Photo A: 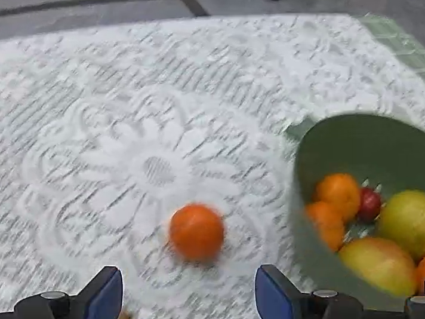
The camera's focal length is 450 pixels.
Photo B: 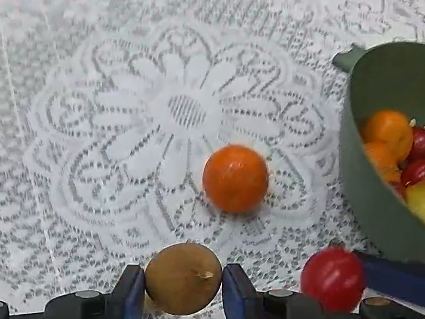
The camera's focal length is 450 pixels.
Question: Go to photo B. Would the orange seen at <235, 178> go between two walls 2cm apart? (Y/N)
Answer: N

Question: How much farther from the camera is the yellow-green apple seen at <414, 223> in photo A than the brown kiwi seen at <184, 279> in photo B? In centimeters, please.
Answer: 18.6

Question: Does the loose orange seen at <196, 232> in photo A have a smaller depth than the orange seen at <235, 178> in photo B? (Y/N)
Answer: N

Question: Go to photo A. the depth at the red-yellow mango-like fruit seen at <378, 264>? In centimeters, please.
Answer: 29.9

